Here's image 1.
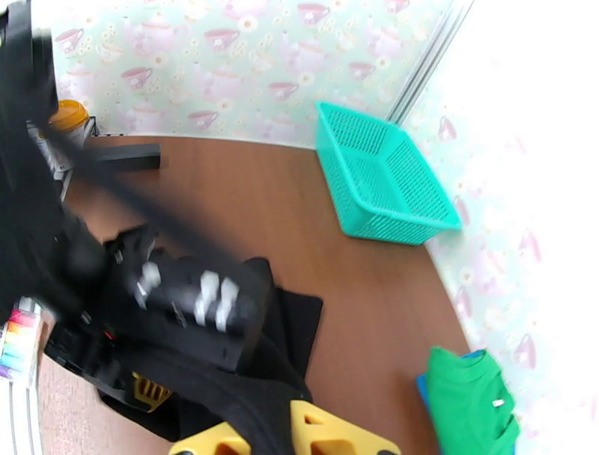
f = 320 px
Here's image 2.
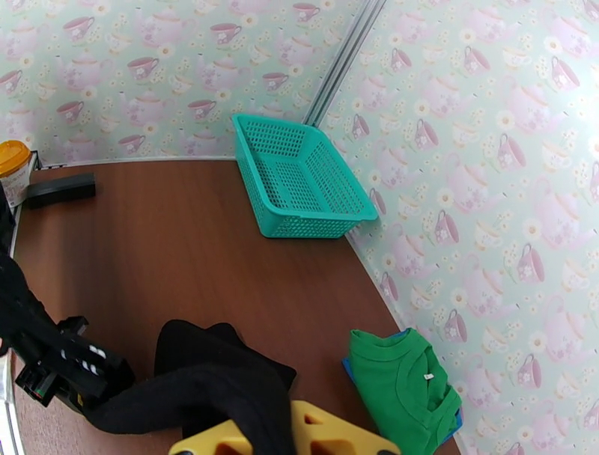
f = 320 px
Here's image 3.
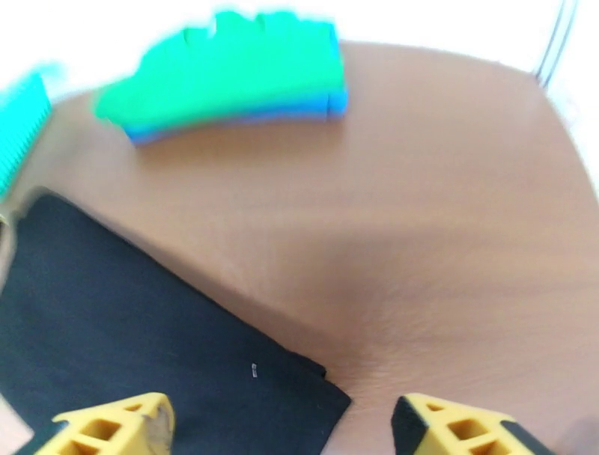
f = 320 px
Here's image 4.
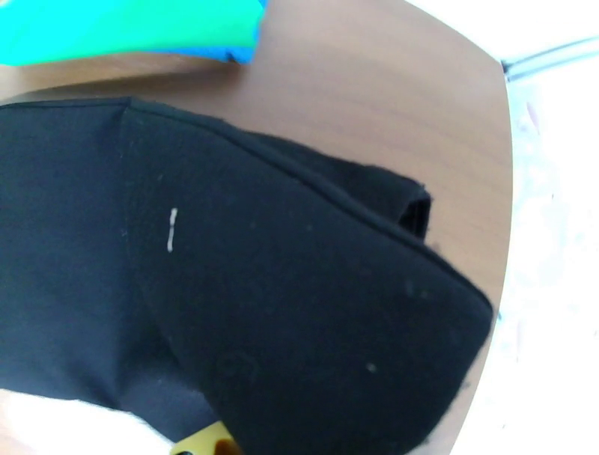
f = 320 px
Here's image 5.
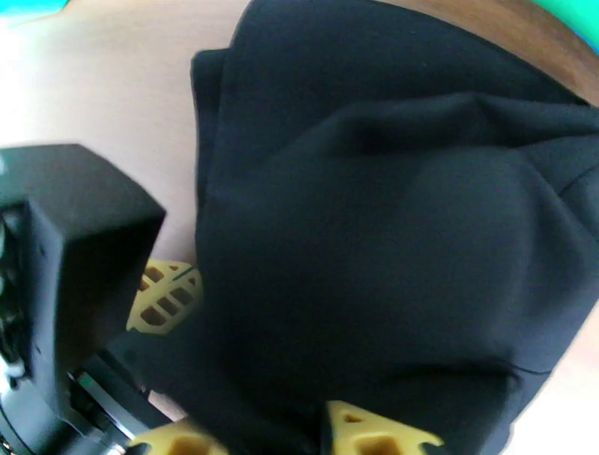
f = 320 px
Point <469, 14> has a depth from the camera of 10.0cm.
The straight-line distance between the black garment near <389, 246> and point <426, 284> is 2.1cm.
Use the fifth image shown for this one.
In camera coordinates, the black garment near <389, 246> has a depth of 11.8cm.
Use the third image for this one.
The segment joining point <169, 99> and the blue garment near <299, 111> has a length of 12.3cm.
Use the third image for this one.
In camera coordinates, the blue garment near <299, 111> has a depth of 27.6cm.
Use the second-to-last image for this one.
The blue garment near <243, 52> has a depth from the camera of 18.9cm.
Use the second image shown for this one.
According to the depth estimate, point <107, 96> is 50.9cm from the camera.
